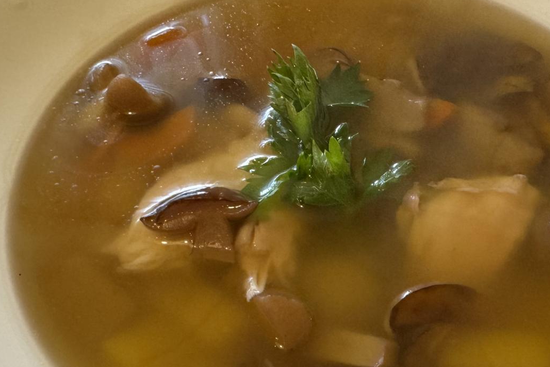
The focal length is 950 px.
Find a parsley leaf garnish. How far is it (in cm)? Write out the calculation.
Position in the image: (316, 139)
Edges: (277, 54), (341, 205)
Size in the image = sqrt((341 - 277)^2 + (205 - 54)^2) = 164 px
Actual size: about 4.0 cm
Distance = focal length * actual size / size in the image = 950 * 4.0 / 164 = 23.2 cm
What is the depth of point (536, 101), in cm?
24.9
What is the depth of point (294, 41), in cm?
26.7
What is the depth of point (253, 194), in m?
0.229
